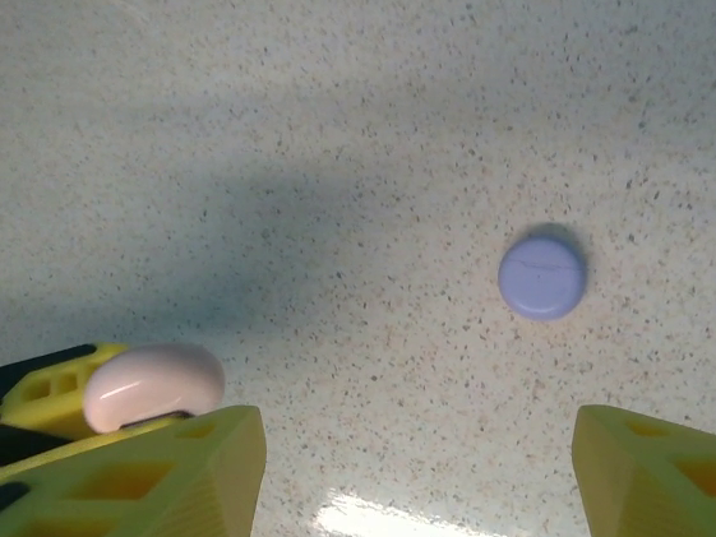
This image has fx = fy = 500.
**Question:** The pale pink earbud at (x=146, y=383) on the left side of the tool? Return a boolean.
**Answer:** True

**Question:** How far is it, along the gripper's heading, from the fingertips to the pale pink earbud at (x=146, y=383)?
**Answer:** It's 70 millimetres.

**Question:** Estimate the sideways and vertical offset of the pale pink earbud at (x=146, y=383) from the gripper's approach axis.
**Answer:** Move the gripper 97 millimetres left and 52 millimetres down.

